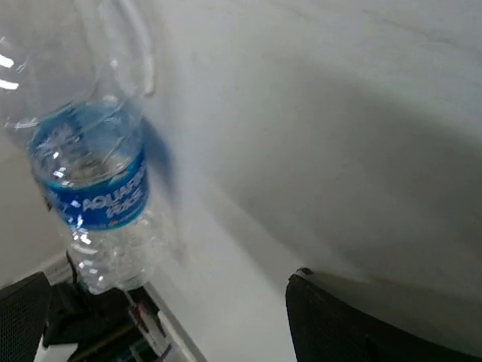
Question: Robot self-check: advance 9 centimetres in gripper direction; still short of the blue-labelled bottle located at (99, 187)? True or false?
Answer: false

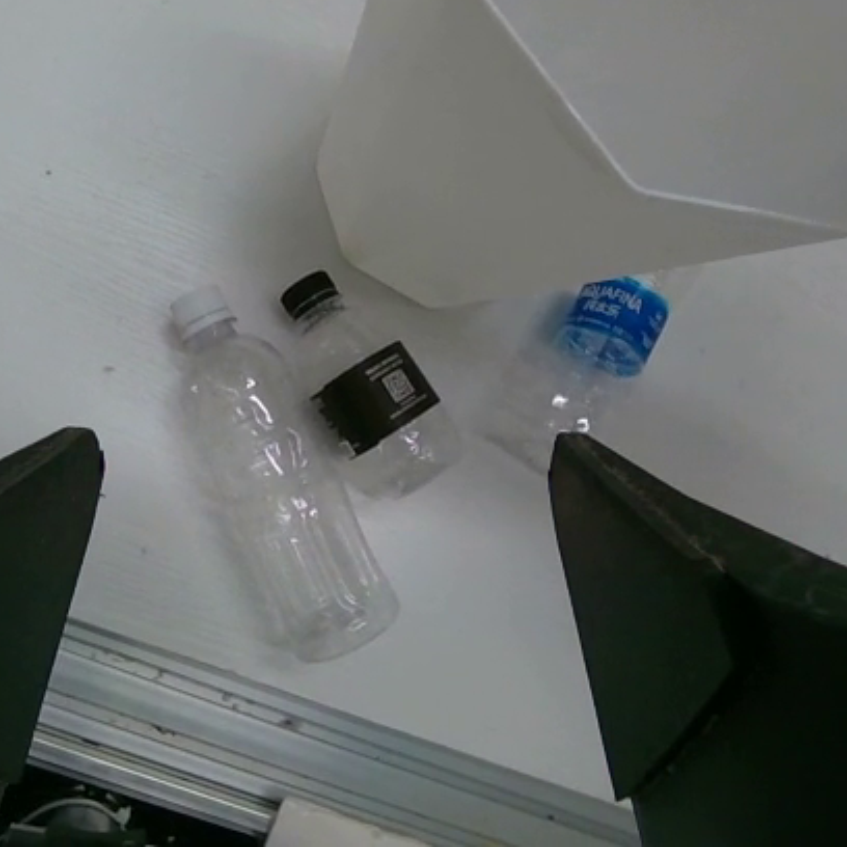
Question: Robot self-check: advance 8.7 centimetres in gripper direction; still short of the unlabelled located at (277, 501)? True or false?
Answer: true

